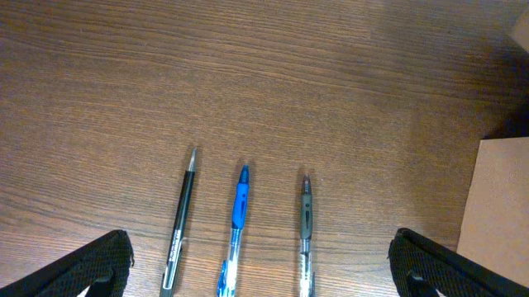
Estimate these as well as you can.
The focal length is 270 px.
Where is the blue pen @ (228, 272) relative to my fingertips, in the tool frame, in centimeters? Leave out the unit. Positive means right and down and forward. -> [-3.3, 13.5, 9.8]
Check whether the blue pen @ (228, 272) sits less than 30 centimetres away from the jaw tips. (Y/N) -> Y
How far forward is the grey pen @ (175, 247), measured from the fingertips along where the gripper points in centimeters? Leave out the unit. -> 10.6
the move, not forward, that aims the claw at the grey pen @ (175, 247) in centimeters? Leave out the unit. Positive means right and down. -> [-8.1, 11.4]
